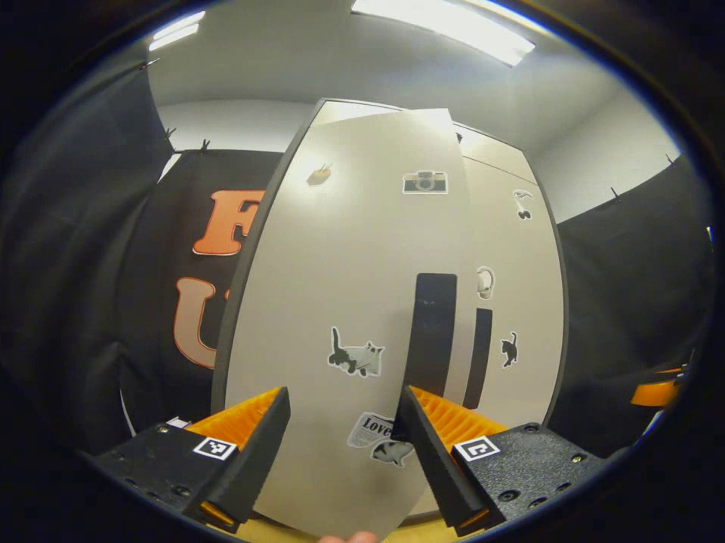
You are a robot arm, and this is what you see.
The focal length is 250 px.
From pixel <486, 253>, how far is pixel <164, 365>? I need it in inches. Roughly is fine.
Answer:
About 36 inches, straight-line.
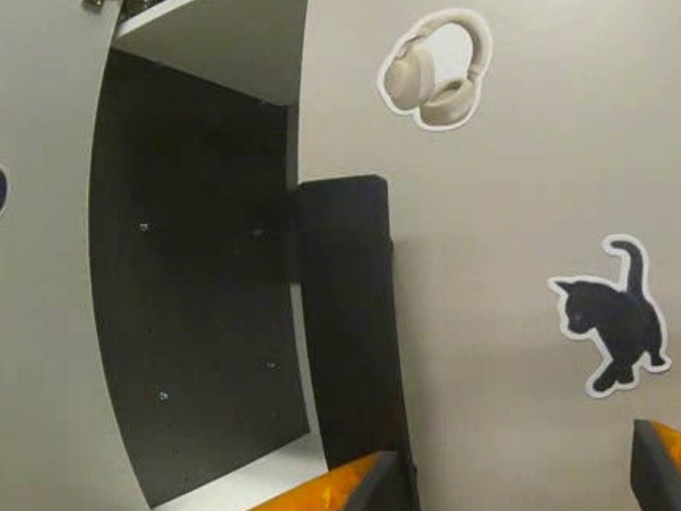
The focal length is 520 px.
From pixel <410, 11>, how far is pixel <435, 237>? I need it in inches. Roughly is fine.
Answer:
About 4 inches, straight-line.
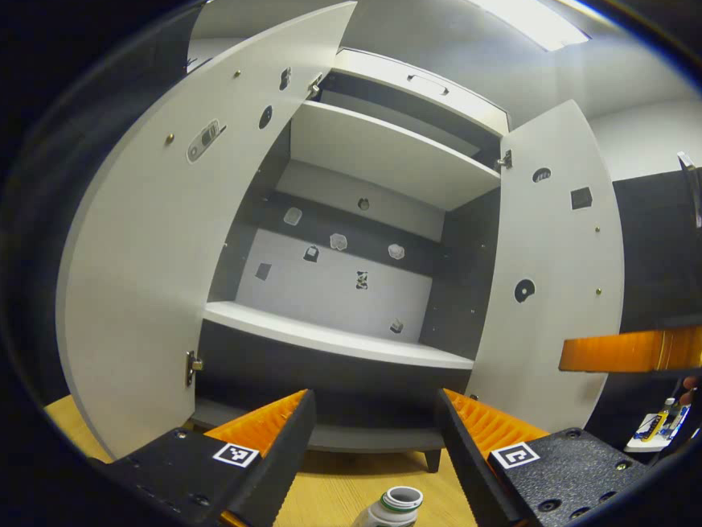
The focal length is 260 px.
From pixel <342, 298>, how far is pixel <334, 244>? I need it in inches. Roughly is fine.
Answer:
About 6 inches, straight-line.
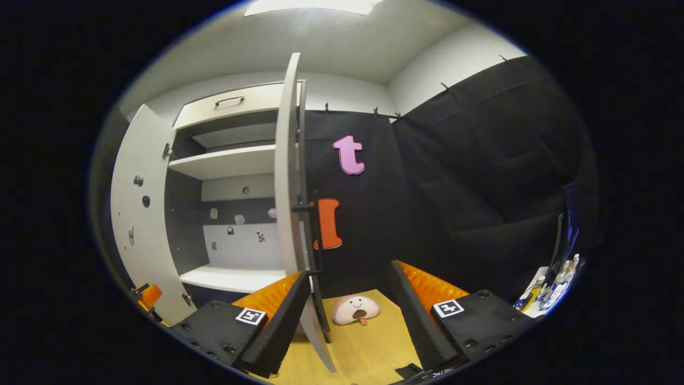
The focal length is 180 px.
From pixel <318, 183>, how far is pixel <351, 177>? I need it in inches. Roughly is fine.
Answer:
About 8 inches, straight-line.
